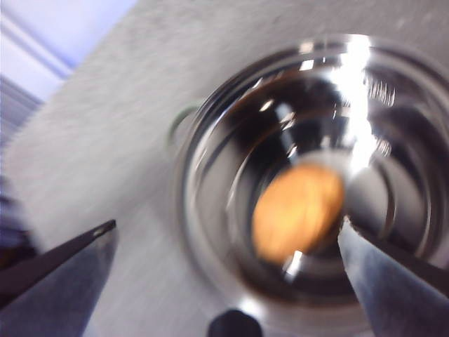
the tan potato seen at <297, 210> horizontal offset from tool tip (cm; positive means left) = -6
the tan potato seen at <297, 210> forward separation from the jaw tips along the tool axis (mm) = 114
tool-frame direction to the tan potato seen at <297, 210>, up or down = down
